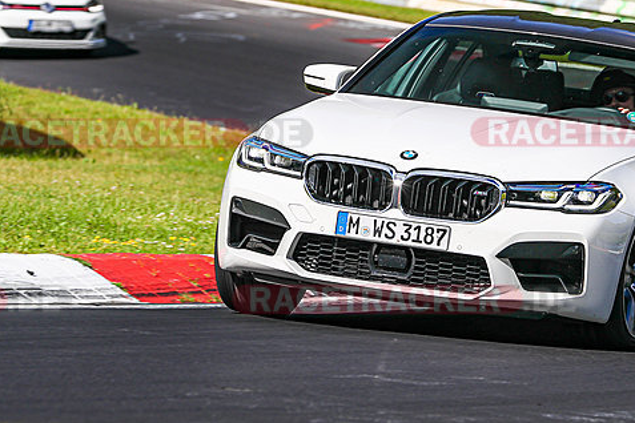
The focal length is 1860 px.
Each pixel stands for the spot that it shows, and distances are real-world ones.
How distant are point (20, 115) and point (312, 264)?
10.5 metres

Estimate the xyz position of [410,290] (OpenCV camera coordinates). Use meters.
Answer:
(0.41, 0.35, 8.29)

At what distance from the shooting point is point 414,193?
8279mm

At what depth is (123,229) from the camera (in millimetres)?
11832

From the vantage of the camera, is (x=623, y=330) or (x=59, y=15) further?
(x=59, y=15)

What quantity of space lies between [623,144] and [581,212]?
2.42 ft

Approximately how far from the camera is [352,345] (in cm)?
829

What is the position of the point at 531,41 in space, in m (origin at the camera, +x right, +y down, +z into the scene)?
(1.11, -0.88, 9.61)

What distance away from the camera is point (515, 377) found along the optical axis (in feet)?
25.6

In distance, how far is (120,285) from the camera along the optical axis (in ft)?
32.1

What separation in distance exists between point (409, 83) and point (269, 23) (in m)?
15.7

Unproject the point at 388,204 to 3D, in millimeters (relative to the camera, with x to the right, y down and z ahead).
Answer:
(315, -33, 8309)

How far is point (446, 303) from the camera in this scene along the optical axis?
328 inches

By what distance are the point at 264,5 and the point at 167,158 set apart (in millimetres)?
9820

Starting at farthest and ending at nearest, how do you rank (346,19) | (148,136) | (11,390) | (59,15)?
(346,19) > (59,15) > (148,136) > (11,390)

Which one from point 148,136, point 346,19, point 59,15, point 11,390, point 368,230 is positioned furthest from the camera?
point 346,19

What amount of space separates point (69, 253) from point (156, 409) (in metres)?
4.21

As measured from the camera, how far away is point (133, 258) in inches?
414

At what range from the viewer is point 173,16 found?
24.9m

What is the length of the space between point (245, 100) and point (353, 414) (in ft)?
43.7

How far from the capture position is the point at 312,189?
8.45 meters

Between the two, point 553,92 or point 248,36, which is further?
point 248,36

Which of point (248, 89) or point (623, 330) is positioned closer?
point (623, 330)
